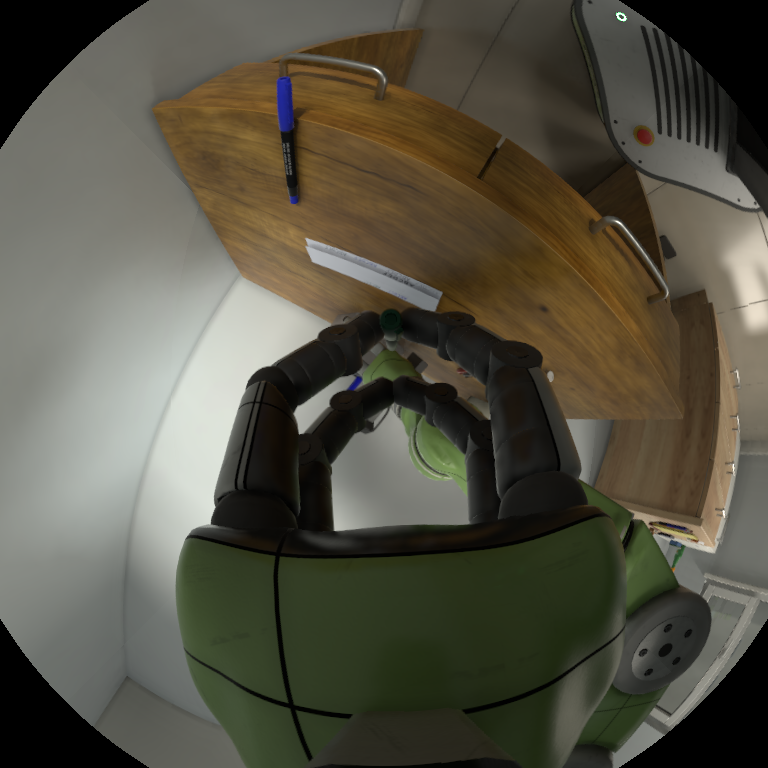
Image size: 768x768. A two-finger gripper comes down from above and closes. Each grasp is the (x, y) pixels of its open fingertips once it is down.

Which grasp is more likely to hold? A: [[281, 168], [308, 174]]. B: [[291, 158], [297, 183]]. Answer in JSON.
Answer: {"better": "A", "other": "too_narrow"}

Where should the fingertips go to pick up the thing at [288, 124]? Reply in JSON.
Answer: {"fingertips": [[277, 144], [306, 152]]}

